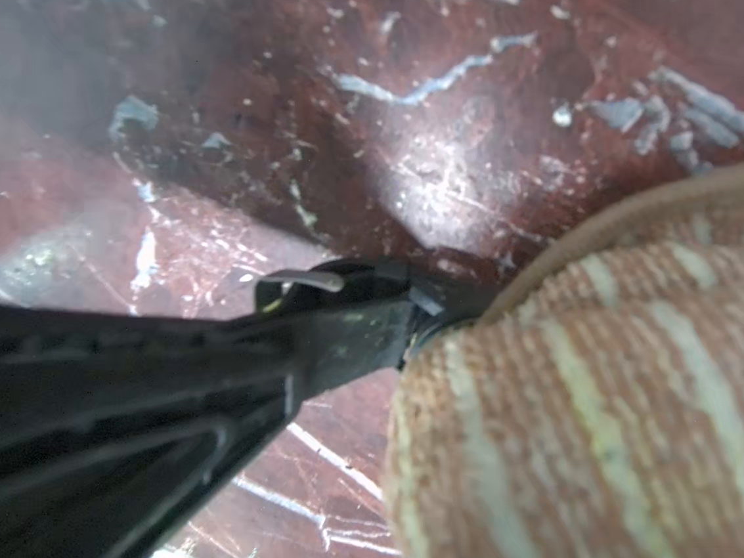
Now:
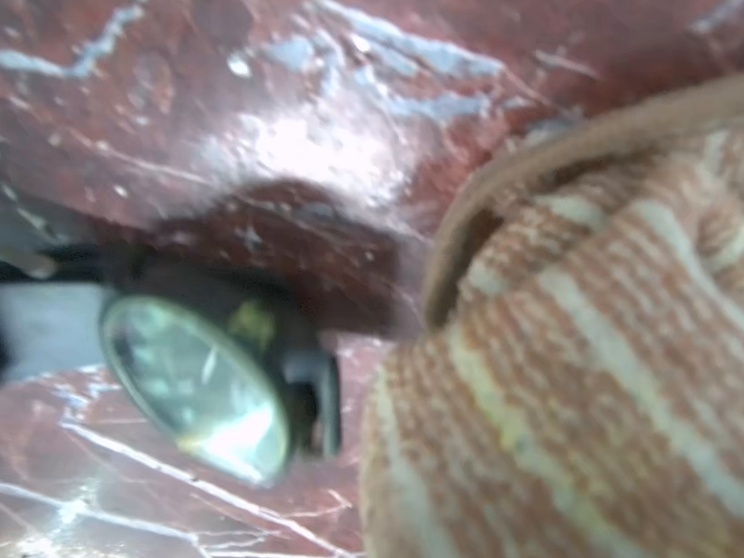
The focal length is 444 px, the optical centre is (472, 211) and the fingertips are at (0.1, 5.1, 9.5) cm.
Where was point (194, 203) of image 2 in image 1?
[465, 225]
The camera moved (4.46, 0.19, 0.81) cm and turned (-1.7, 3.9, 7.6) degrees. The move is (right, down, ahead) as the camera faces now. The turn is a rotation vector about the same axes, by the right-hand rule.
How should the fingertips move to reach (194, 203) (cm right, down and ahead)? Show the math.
In image 1: (465, 225)
Lens distortion: small
Without the rotation = (465, 225) rotated by (1.7, -3.9, -7.6) degrees = (436, 215)
Disparity in x = 436 - 194 = 242 px
Pixels from centre = 436 - 472 = -36 px
Depth = (focal length × move right - pixels from centre × move ahead) / disparity = (444 × 4.46 - (-36) × 0.81) / 242 = (1980.24 - (-29.16)) / 242 = 2009.4 / 242 = 8.3 cm
Right of the camera = (x - centre x) × depth / focal length = (194 - 472) × 8.3 / 444 = -5.2 cm
Down from the camera = (y - centre y) × depth / focal length = (203 - 211) × 8.3 / 444 = -0.1 cm
Offset = (right, down, depth) - fingertips = (-5.2, -0.1, 8.3) - (0.1, 5.1, 9.5) = (-5.3, -5.2, -1.2) cm
Would the fingertips close on that exact spot? no
